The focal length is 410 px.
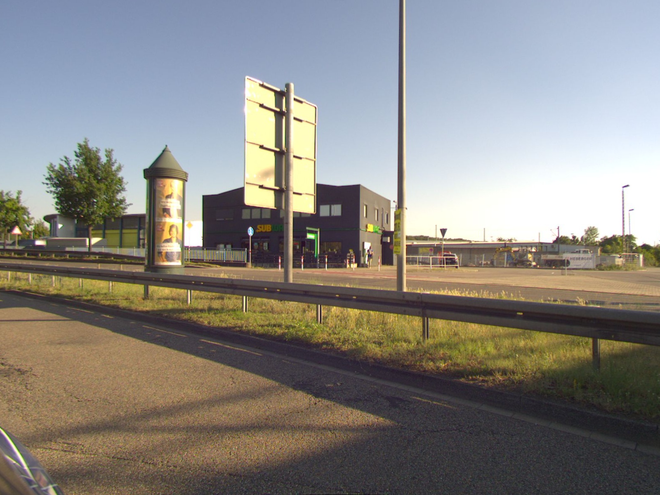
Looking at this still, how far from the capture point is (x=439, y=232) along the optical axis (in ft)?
107

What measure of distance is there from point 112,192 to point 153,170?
76.7 feet

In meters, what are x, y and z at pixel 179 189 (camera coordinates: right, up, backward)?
(-6.20, 2.32, -17.15)

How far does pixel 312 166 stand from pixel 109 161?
30.8m

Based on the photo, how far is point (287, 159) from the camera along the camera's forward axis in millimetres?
10578

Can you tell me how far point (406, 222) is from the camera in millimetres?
8643

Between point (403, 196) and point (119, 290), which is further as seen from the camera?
point (119, 290)

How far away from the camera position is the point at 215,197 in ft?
144

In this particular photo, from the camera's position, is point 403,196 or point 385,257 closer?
point 403,196

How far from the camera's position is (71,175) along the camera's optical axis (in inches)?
1422

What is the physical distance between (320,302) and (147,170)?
1309 cm

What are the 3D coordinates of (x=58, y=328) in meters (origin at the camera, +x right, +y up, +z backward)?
(-5.15, -1.49, -7.96)

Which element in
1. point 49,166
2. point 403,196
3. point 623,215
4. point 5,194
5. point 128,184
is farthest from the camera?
point 623,215

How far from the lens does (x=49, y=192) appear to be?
35.2 m

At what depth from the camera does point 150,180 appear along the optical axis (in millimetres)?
16648

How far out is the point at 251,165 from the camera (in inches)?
393

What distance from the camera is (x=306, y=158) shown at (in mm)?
11464

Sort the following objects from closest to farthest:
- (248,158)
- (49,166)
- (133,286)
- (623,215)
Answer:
(248,158) < (133,286) < (49,166) < (623,215)

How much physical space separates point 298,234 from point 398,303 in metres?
34.4

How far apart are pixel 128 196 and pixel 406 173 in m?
34.5

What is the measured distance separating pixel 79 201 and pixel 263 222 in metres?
15.8

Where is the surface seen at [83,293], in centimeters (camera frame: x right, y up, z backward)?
(-705, -129, -1202)

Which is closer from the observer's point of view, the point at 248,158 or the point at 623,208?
the point at 248,158
